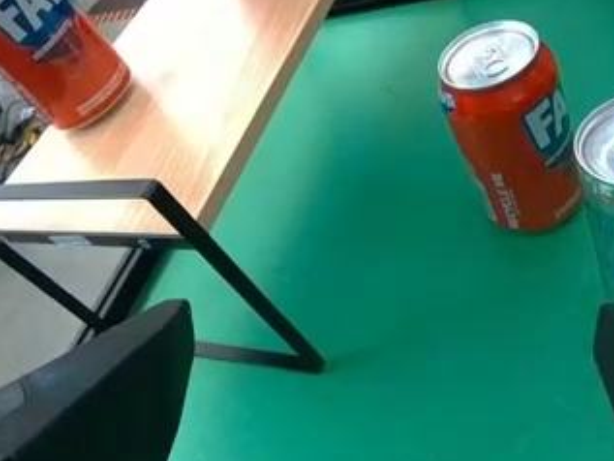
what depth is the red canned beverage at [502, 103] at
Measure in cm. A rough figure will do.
32 cm

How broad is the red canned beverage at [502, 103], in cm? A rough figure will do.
6 cm

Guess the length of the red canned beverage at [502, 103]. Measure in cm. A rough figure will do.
13 cm

